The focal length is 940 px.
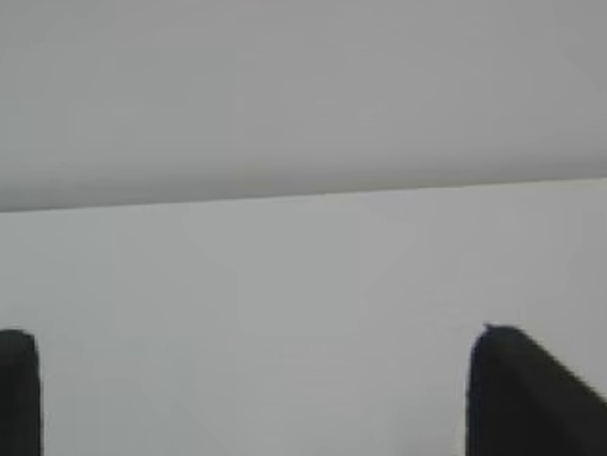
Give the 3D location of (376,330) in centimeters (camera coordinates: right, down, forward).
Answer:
(4.6, 6.4, 61.0)

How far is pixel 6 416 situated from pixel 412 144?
63.2 cm

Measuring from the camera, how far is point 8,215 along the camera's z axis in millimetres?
698

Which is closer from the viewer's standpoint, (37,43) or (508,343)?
(508,343)

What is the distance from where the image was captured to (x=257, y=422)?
552mm

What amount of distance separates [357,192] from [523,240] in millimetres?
126

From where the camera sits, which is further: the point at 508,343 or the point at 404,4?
the point at 404,4

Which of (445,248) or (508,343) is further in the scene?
(445,248)

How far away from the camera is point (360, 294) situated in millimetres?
634

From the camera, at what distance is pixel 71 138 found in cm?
69.1

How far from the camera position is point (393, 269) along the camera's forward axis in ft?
2.14

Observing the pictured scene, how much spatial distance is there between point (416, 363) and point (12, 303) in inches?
10.50

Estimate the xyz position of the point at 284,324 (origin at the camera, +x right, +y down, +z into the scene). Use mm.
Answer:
(-13, 62, 612)

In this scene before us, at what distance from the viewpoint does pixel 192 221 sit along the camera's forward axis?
692 mm

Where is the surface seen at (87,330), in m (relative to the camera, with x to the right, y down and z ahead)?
(-0.140, 0.066, 0.607)

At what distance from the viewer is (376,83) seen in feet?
2.23

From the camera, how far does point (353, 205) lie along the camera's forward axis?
706mm

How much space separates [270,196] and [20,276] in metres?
0.21

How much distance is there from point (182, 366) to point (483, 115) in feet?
0.96

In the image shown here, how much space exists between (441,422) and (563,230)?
20.0 centimetres

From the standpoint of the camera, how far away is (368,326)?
2.005ft
